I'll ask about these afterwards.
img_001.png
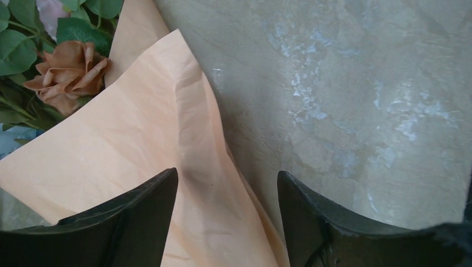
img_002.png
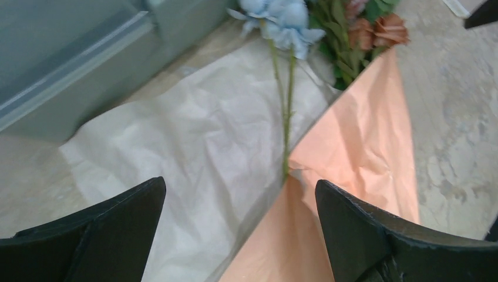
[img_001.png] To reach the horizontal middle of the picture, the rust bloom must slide right.
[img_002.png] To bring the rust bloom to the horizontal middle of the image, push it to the left.
